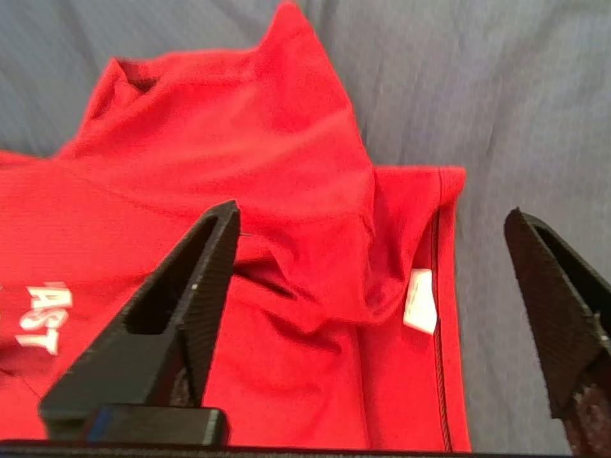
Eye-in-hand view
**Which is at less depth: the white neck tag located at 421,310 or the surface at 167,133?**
The white neck tag located at 421,310 is closer.

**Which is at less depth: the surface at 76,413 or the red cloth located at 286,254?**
The surface at 76,413 is closer.

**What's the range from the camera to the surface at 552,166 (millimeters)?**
It's 213mm away.

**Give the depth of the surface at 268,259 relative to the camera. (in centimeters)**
Roughly 21.8cm.

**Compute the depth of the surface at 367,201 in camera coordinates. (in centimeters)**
Approximately 20.4cm.

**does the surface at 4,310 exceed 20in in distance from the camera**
No.

